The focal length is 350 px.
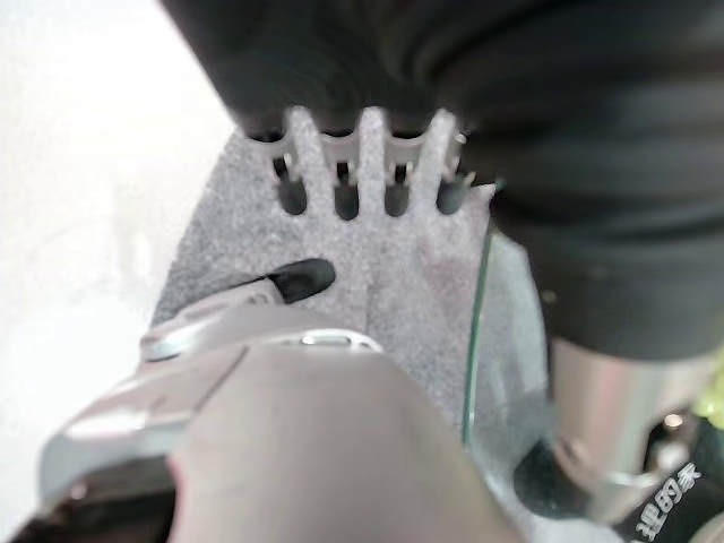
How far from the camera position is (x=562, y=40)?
0.117ft

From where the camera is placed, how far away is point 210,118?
64.1 centimetres

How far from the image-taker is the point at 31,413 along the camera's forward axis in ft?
1.851

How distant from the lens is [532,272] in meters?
0.099

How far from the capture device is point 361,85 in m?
0.061

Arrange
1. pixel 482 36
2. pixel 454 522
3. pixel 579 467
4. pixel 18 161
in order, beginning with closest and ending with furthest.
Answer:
1. pixel 482 36
2. pixel 454 522
3. pixel 579 467
4. pixel 18 161

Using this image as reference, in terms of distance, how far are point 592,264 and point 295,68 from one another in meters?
0.074

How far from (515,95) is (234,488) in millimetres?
102

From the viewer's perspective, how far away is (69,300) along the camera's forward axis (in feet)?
1.921

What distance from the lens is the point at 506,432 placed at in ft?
2.198

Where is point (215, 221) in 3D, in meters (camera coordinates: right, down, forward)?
(-0.280, -0.128, 0.635)

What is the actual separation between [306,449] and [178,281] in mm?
602

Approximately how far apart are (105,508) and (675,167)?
0.435 ft

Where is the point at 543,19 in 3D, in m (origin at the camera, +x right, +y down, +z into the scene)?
(0.019, -0.029, 0.038)

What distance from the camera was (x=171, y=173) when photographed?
0.625 metres

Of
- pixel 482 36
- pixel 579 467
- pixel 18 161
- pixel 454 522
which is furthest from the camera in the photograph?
pixel 18 161

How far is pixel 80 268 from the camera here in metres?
0.591

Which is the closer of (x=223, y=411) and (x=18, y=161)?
(x=223, y=411)

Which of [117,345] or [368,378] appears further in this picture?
[117,345]

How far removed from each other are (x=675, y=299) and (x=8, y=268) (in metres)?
0.824

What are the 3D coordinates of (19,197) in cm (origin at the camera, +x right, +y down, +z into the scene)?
(-58.1, -15.7, 57.7)

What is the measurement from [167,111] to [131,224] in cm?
21.2

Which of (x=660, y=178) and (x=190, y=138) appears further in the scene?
(x=190, y=138)
